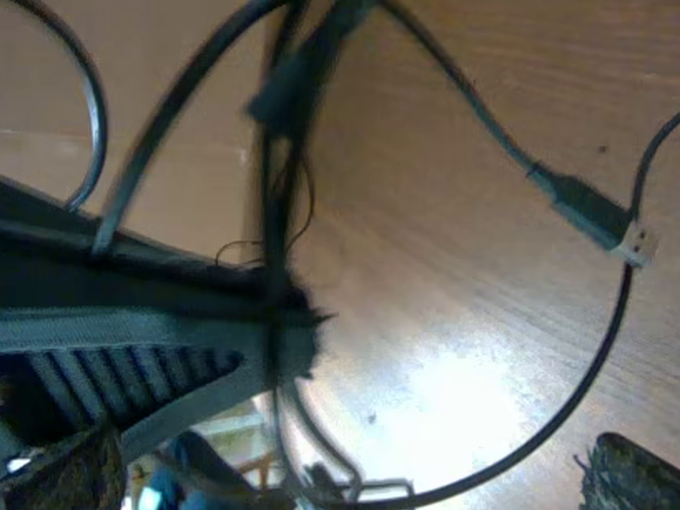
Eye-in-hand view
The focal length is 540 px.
pixel (x=211, y=274) or pixel (x=123, y=107) farther away - pixel (x=123, y=107)
depth difference (pixel (x=554, y=213) farther than pixel (x=193, y=331)) - 0.259 metres
pixel (x=168, y=394)–pixel (x=211, y=274) distance - 0.029 metres
pixel (x=168, y=394) depth value - 0.119 metres
pixel (x=396, y=487) camera depth - 0.538 metres
distance pixel (x=373, y=117) to pixel (x=396, y=487) - 0.378 metres
